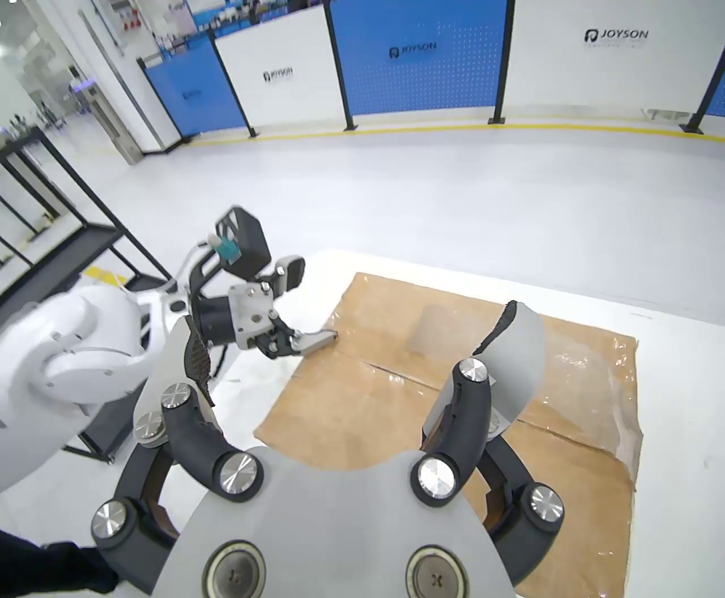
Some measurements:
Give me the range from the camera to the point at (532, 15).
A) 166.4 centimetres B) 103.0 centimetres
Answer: A
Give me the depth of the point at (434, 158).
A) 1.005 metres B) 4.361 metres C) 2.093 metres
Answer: C
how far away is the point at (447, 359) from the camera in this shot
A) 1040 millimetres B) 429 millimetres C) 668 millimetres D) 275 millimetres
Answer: D
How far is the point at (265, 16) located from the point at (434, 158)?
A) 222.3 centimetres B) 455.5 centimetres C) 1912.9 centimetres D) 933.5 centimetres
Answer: A
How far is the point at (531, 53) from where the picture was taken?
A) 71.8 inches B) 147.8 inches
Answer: A
